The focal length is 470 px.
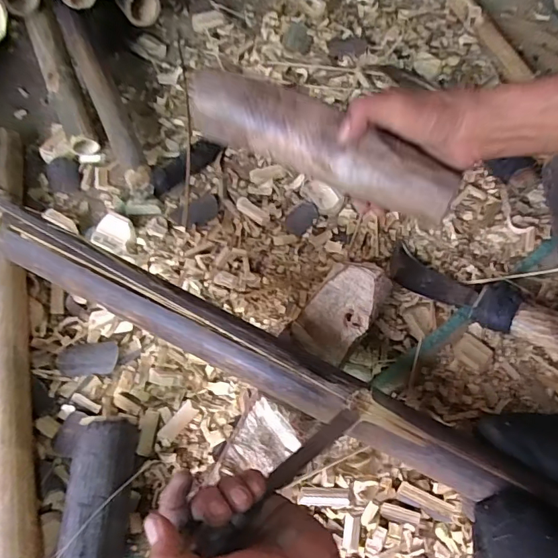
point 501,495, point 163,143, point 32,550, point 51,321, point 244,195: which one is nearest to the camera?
point 501,495

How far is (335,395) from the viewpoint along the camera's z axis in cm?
43.3

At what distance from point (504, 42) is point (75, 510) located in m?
0.832

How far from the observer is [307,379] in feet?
1.427

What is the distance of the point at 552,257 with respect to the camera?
587mm

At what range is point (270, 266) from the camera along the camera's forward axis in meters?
0.618

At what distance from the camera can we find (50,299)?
0.611 metres

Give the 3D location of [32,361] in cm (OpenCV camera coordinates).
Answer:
(-28.1, 10.1, 56.5)

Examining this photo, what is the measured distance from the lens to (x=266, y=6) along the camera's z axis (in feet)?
2.818

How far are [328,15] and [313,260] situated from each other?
17.08 inches

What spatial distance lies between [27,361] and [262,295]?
0.274 metres

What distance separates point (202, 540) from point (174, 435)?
0.730 ft

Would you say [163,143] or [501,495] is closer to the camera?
[501,495]

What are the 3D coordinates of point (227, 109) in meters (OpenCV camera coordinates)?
(-0.042, -0.144, 0.460)

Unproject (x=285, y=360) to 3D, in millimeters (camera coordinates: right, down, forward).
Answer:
(7, 79, 436)

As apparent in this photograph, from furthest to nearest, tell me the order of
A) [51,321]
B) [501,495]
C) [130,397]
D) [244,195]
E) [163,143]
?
[163,143], [244,195], [51,321], [130,397], [501,495]

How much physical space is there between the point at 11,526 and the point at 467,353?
50.9 cm

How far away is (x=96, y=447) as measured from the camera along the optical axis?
1.510 ft

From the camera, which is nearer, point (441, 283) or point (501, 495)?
point (501, 495)

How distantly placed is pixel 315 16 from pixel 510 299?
55.9 cm

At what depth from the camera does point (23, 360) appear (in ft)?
1.785

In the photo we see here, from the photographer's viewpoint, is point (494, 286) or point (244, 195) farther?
point (244, 195)

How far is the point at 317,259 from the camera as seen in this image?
2.011 feet
